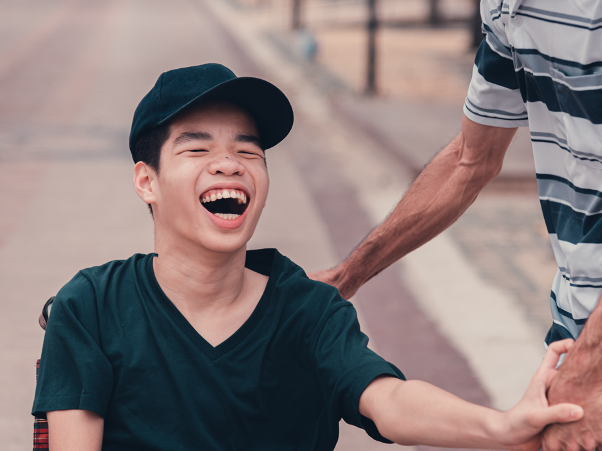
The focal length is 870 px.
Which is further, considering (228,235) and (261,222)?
(261,222)

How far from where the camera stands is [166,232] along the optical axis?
2230 millimetres

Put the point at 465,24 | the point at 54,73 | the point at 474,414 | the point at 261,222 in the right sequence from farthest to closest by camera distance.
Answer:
the point at 465,24 > the point at 54,73 > the point at 261,222 > the point at 474,414

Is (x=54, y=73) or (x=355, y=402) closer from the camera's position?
(x=355, y=402)

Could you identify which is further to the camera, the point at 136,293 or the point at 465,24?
the point at 465,24

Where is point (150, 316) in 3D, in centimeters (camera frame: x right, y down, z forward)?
(-37, 22, 214)

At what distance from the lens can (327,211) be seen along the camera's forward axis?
8.04 metres

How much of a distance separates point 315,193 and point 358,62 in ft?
32.2

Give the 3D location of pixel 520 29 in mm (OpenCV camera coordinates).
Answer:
(545, -486, 2145)

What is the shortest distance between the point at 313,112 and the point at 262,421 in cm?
1109

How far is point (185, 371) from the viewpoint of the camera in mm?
2079

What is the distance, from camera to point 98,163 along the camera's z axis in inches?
378

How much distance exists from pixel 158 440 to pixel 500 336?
3.56 metres

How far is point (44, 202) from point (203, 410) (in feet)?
21.1

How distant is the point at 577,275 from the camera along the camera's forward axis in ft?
7.10

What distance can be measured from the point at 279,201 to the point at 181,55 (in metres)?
10.4

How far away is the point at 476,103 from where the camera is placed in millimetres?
2582

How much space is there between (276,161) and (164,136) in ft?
25.9

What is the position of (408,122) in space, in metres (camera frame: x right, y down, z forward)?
(1.41, -1.35, 11.30)

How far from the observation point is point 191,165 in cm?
214

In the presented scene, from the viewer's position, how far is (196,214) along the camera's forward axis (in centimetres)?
213

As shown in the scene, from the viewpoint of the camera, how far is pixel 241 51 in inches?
754

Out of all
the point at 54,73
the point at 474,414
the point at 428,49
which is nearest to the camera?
the point at 474,414
